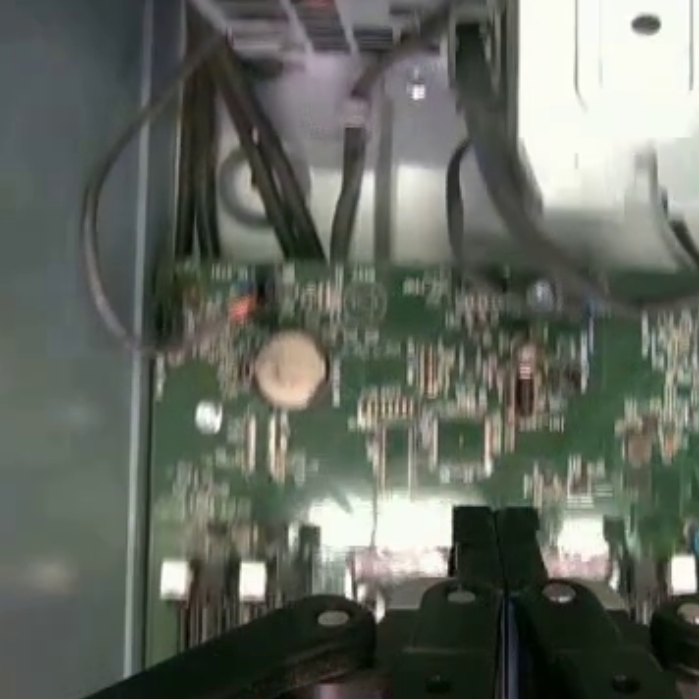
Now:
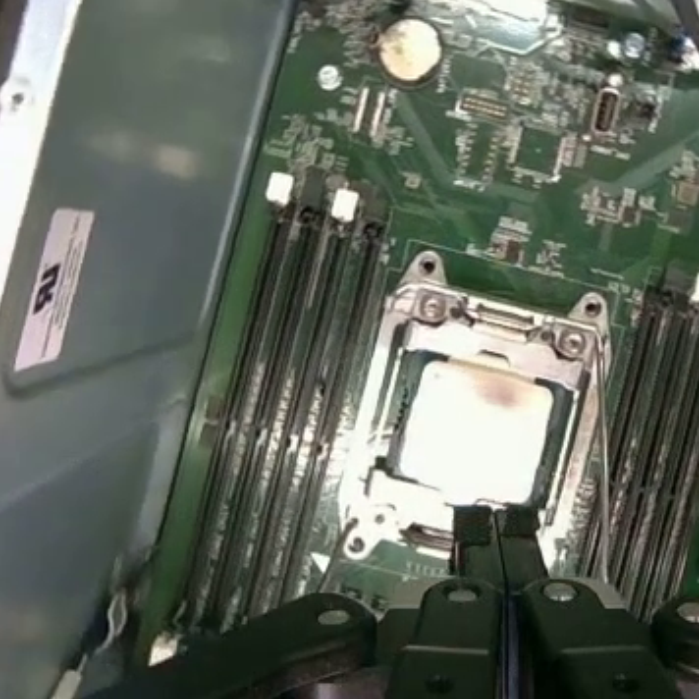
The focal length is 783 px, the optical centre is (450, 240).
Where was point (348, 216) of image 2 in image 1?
[260, 594]
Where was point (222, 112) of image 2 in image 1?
[78, 545]
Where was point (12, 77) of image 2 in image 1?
out of view
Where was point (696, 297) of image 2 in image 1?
[674, 585]
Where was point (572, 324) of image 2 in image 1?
hidden
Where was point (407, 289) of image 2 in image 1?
hidden
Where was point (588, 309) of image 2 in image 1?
hidden
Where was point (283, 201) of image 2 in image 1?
[182, 589]
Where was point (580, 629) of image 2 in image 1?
on the gripper
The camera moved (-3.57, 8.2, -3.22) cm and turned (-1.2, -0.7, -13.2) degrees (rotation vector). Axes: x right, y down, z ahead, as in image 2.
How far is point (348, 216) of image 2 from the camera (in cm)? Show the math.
In image 1: (260, 594)
Lens distortion: small
Without the rotation = (260, 594) rotated by (1.2, 0.7, 13.2) degrees = (199, 523)
Parallax in y = 523 − 216 = 307 px
Pixels from centre = 523 − 240 = 283 px
Depth = (focal length × move down − pixels from centre × move ahead) ÷ parallax = (783 × 8.2 − 283 × (-3.22)) ÷ 307 = (6420.6 − (-911.26)) ÷ 307 = 7331.86 ÷ 307 = 23.9 cm
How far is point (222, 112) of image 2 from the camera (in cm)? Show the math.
In image 1: (78, 545)
Lens distortion: small
Without the rotation = (78, 545) rotated by (1.2, 0.7, 13.2) degrees = (35, 434)
Parallax in y = 434 − 112 = 322 px
Pixels from centre = 434 − 240 = 194 px
Depth = (focal length × move down − pixels from centre × move ahead) ÷ parallax = (783 × 8.2 − 194 × (-3.22)) ÷ 322 = (6420.6 − (-624.68)) ÷ 322 = 7045.28 ÷ 322 = 21.9 cm
